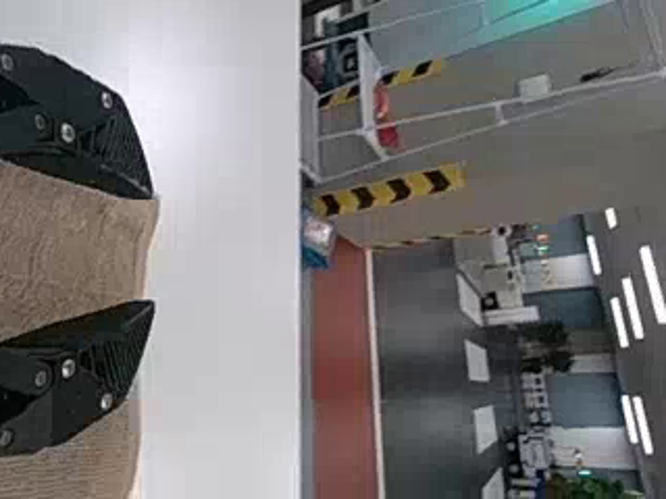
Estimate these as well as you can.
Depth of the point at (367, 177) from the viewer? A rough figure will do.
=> Approximately 91 in.
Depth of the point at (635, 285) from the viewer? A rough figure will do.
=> Approximately 337 in.
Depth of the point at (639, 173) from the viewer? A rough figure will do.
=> Approximately 84 in.
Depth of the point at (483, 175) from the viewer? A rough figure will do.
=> Approximately 83 in.
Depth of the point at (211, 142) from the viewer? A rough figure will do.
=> Approximately 17 in.
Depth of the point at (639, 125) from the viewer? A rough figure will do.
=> Approximately 73 in.
